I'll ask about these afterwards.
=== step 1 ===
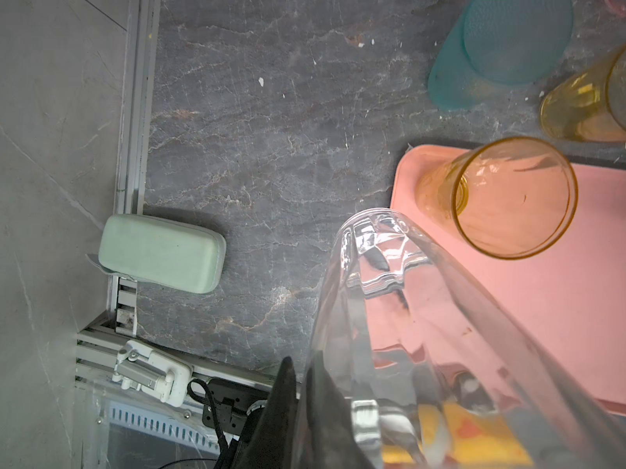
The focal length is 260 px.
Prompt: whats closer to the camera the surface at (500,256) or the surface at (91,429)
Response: The surface at (500,256)

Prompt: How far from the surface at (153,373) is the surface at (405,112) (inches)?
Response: Roughly 19.1 inches

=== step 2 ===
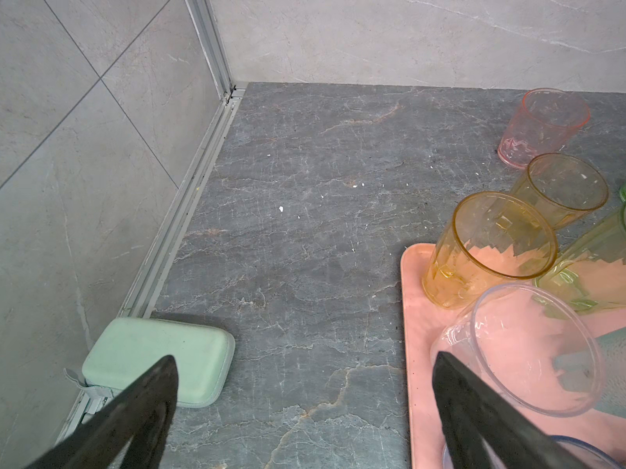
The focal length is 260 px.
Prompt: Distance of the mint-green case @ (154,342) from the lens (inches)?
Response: Roughly 12.1 inches

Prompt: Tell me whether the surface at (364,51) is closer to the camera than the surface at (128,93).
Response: No

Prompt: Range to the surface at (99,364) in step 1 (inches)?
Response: Roughly 16.4 inches

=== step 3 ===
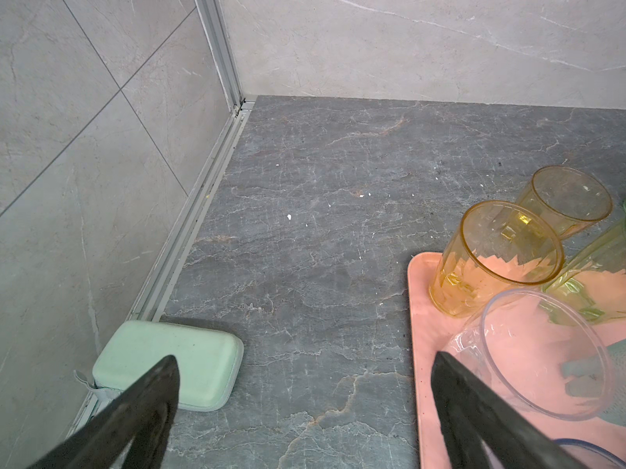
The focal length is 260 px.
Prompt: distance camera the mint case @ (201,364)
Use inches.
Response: Roughly 11.5 inches

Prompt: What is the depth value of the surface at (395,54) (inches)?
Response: Roughly 21.0 inches

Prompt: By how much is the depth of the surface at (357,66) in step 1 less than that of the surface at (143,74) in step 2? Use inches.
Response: 3.4 inches

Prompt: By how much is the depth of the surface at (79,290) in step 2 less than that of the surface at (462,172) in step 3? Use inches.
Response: 4.8 inches

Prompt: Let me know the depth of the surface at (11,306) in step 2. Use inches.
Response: Roughly 10.8 inches

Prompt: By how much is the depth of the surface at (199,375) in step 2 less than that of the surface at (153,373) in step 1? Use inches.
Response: 4.2 inches

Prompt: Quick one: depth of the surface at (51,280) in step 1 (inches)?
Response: Roughly 13.8 inches

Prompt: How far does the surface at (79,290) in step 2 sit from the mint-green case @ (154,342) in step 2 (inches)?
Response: Roughly 5.6 inches

